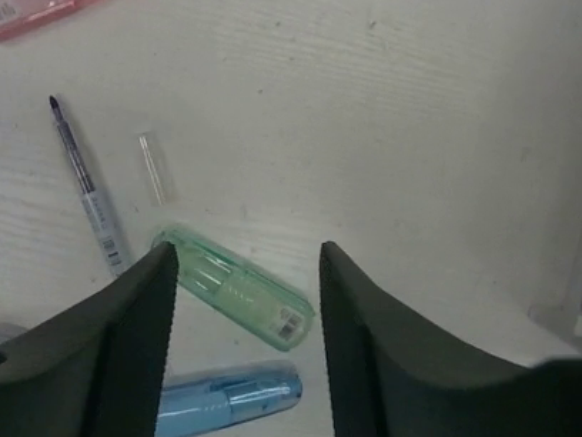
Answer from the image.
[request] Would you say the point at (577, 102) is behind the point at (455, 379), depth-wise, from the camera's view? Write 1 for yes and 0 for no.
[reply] 1
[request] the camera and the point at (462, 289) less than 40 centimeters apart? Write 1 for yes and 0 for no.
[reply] 1
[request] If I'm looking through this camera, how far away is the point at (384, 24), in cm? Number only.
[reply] 25.5
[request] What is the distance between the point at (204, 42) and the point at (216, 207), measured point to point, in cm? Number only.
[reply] 7.6
